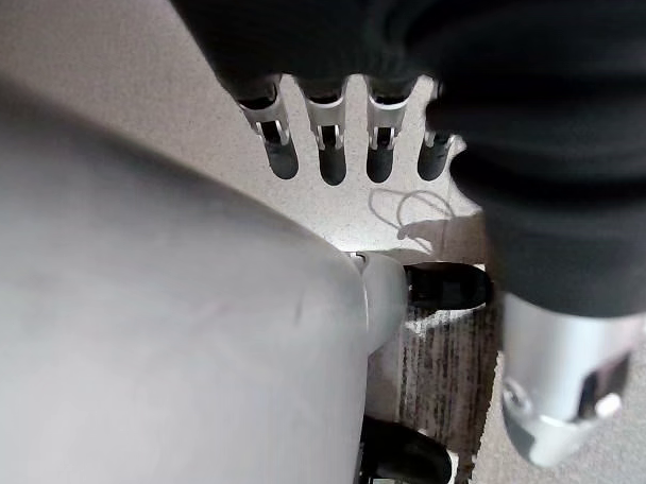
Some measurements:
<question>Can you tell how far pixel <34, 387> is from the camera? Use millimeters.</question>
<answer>approx. 61 mm</answer>
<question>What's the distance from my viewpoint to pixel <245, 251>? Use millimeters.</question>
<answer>approx. 119 mm</answer>
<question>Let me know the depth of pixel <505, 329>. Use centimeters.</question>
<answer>approx. 9.0 cm</answer>
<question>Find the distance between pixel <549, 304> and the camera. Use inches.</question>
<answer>approx. 2.9 in</answer>
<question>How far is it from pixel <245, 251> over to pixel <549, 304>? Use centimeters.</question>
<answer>approx. 9.1 cm</answer>
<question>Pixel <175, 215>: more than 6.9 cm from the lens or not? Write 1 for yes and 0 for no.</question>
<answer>1</answer>
